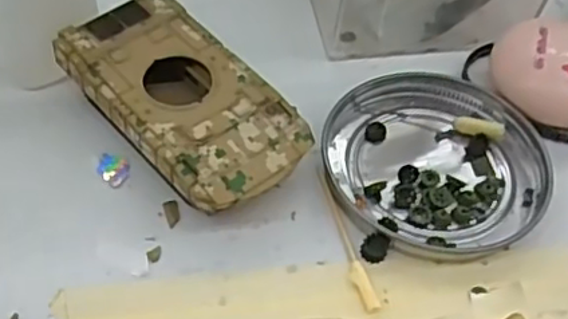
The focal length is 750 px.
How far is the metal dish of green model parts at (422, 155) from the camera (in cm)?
27.4
